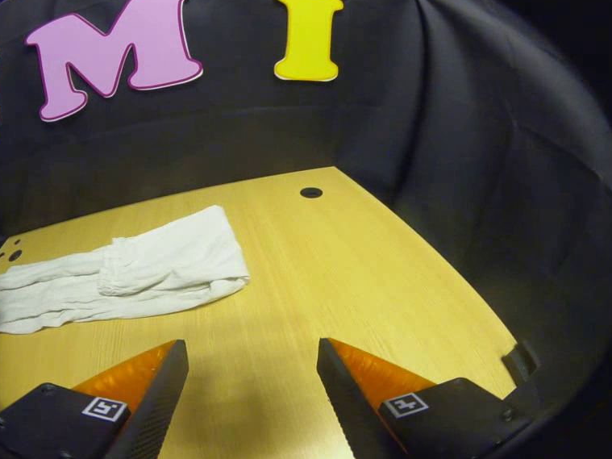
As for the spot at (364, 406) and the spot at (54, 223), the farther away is the spot at (54, 223).
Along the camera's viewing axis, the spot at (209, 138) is 54.3 centimetres out.
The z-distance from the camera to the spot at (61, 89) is 26.2 centimetres.
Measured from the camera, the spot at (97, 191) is 48.8 centimetres away.
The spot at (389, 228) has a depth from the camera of 53.4 centimetres.
